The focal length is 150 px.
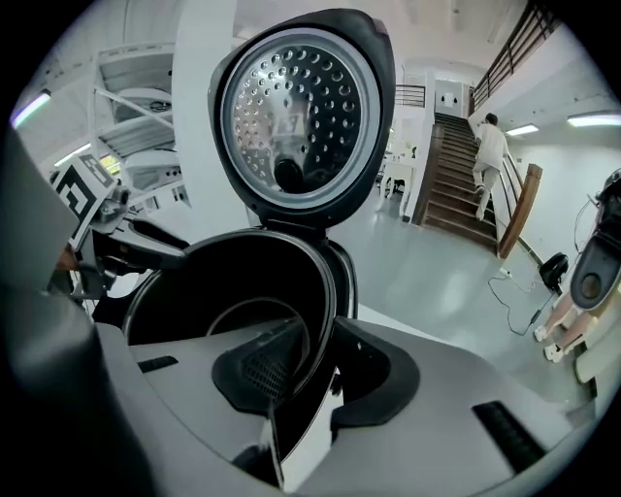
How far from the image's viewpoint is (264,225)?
0.251 m

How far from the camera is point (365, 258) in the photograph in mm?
1426

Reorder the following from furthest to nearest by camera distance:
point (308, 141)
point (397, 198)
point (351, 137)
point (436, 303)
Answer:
point (397, 198) → point (436, 303) → point (308, 141) → point (351, 137)

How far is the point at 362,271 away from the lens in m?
1.302

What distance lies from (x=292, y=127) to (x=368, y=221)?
6.606ft

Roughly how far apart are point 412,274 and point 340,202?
139.0cm

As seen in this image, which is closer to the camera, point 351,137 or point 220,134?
point 351,137

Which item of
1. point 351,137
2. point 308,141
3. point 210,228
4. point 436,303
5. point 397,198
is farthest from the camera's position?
point 397,198

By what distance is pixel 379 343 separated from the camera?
0.066 metres

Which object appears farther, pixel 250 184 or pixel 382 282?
pixel 382 282

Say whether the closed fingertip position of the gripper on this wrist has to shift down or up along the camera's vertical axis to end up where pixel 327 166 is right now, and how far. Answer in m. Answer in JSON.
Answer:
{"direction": "up", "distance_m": 0.149}

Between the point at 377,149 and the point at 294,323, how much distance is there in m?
0.164

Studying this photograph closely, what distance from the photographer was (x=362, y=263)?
1.378 metres

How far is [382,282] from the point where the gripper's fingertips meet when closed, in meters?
1.244

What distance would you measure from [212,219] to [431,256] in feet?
6.286

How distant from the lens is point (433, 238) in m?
1.588

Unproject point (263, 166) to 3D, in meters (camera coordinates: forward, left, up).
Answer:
(0.195, 0.081, 0.121)

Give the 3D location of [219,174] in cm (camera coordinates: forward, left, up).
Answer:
(60.2, 48.7, 36.4)

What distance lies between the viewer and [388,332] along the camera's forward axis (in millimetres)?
76

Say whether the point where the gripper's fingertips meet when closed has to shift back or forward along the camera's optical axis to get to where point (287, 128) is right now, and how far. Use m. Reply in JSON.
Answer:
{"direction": "forward", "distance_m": 0.041}

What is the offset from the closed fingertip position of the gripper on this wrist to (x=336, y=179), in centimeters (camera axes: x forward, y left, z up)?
(5.5, -2.9, 13.4)

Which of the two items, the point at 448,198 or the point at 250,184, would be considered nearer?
the point at 250,184

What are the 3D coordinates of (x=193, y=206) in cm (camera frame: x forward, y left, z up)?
(56.4, 59.6, 19.8)

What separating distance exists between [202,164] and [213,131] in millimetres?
542

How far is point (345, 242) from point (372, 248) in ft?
0.990

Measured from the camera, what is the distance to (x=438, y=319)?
860 mm

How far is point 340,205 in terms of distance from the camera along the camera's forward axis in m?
0.168
